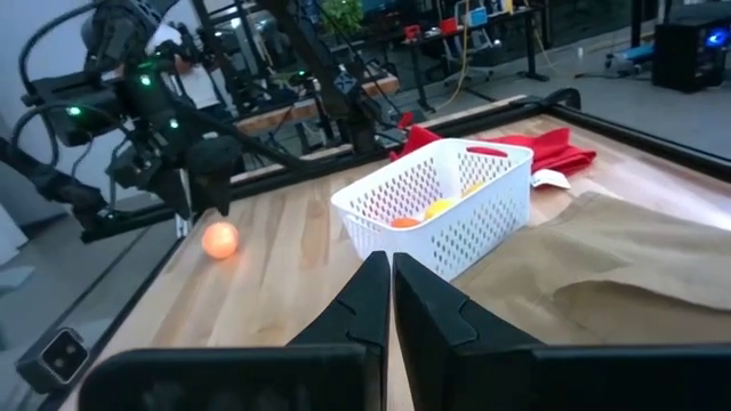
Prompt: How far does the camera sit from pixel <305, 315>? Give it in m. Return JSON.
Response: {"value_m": 0.389}

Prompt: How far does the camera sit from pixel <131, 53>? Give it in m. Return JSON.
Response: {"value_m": 0.432}

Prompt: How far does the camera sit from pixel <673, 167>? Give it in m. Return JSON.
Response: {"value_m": 0.454}

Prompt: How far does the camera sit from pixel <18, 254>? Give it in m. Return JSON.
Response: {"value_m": 3.230}

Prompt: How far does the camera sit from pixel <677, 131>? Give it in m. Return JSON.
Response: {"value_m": 2.229}

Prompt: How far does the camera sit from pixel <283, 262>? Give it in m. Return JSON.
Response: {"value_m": 0.500}

